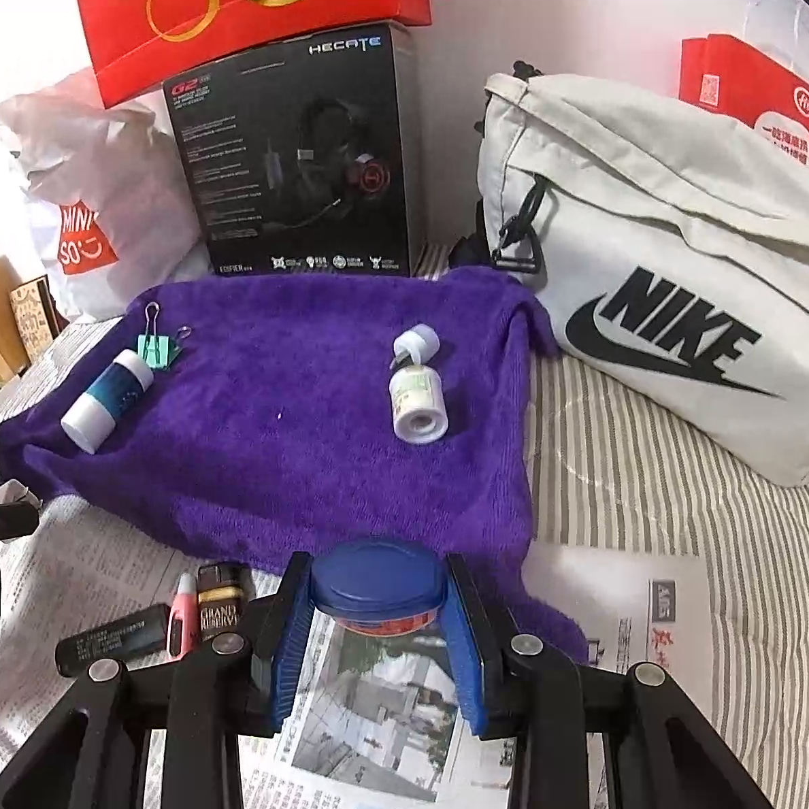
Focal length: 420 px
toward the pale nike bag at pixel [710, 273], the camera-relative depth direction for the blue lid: farther
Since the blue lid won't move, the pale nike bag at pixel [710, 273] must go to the left in the image to meet it.
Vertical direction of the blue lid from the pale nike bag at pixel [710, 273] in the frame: down
